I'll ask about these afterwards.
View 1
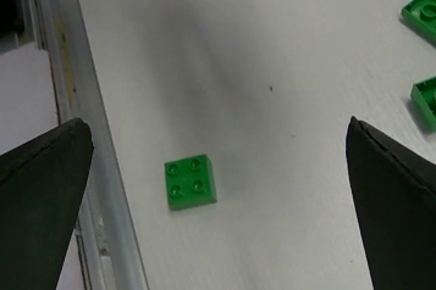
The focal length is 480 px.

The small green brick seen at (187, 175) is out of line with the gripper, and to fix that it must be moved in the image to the right.
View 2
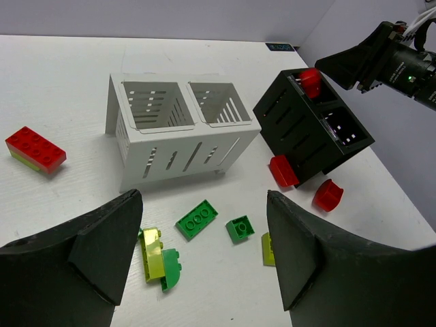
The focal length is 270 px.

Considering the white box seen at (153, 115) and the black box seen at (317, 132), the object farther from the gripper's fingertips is the black box.
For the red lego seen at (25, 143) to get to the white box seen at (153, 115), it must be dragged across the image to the right.
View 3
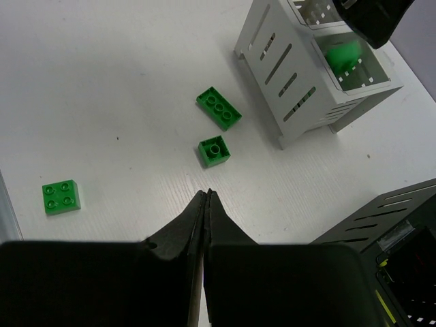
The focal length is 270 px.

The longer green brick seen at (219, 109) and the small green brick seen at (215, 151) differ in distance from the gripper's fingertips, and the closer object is the small green brick.
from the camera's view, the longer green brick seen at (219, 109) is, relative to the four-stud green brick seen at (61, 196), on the right.
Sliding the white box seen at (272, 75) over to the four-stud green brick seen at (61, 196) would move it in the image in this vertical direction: down.
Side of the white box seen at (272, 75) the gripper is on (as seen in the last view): left
